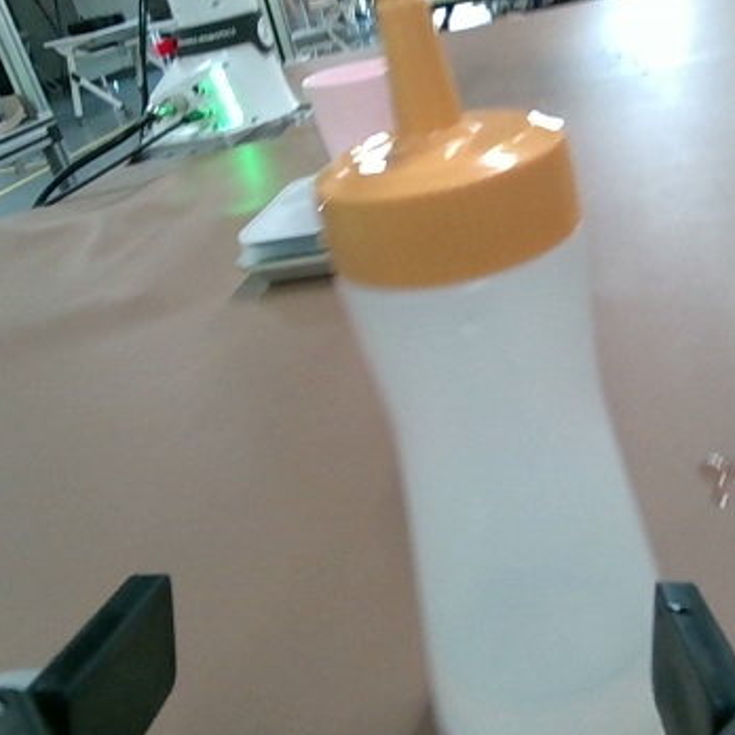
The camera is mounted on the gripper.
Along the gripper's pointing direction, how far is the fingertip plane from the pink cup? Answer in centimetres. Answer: 38.9 centimetres
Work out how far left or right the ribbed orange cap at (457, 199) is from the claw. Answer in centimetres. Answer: right 0.8 centimetres
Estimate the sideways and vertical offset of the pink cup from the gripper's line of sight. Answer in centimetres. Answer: left 6.7 centimetres, then up 14.8 centimetres
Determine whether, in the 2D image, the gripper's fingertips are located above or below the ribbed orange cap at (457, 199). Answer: below
